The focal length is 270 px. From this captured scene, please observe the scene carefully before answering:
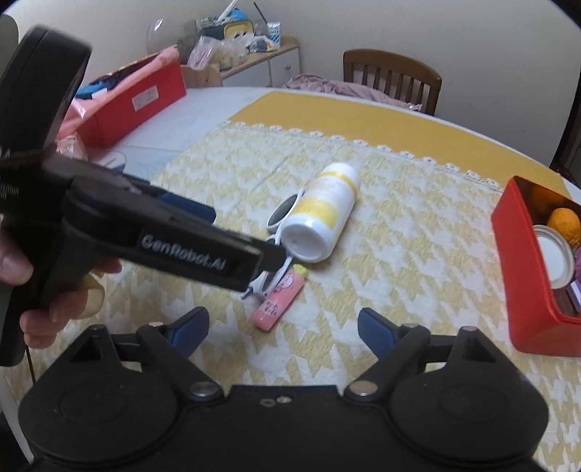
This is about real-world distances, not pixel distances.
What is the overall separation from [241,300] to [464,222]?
0.254m

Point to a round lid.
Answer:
[552, 254]

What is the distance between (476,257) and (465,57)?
40.49 inches

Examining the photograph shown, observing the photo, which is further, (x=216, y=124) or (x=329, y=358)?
(x=216, y=124)

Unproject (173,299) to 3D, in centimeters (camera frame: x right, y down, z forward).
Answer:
(-9.9, 4.5, 22.5)

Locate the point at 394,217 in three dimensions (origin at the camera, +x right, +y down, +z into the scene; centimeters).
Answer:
(11.6, -3.3, 26.8)

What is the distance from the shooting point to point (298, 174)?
32.5cm

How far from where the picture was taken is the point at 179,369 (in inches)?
2.43

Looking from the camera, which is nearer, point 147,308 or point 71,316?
point 71,316

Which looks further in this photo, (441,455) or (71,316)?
(71,316)

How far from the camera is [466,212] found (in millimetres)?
266

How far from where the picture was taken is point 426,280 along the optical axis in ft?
0.715

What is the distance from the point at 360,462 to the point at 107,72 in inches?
34.83

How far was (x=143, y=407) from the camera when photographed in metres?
0.044

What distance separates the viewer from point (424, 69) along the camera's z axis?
2.299 feet

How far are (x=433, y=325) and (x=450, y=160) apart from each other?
27.0 cm

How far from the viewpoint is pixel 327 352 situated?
0.188 metres

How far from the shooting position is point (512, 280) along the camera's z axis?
189 millimetres
